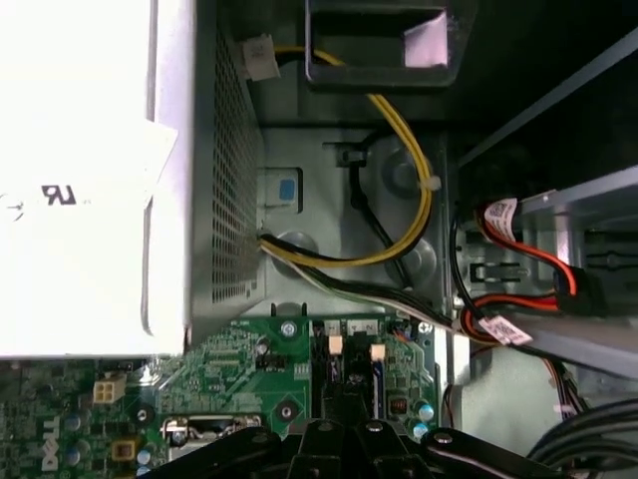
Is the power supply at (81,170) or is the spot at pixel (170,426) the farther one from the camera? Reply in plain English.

The spot at pixel (170,426) is deeper.

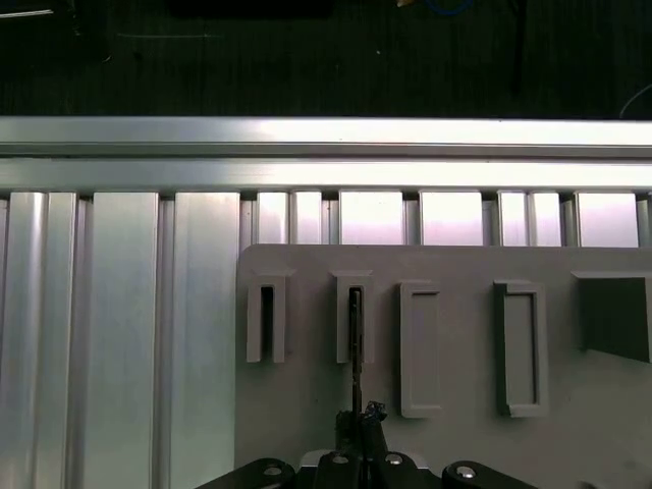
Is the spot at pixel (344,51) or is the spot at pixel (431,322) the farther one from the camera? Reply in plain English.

The spot at pixel (344,51) is deeper.

